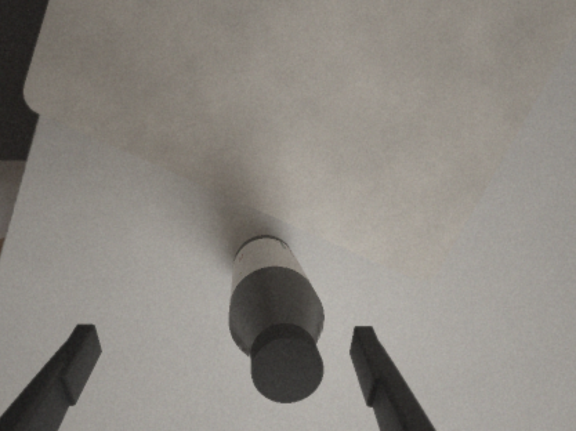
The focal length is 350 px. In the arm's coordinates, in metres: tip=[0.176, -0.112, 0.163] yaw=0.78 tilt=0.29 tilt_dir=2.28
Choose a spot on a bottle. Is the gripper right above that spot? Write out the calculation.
Bottle: at (274, 312)
Where the gripper would land: (234, 251)
Offset right in the image ≈ 0.022 m
Offset up in the image ≈ 0.004 m
Image right, in the arm's axes = (cos(yaw), sin(yaw)) = (cos(0.78), sin(0.78)) = (0.711, 0.703)
Image up, in the arm's axes = (-sin(yaw), cos(yaw)) = (-0.703, 0.711)
Move = offset right × image right + offset up × image up = 0.022 × (0.711, 0.703) + 0.004 × (-0.703, 0.711) = (0.013, 0.018) m
New position = tip + move = (0.176, -0.112) + (0.013, 0.018) = (0.189, -0.094) m
Distance to move = √(0.013² + 0.018²) = 0.022 m
Lined up (within 0.02 m)? 0.022 ≥ 0.02, so no
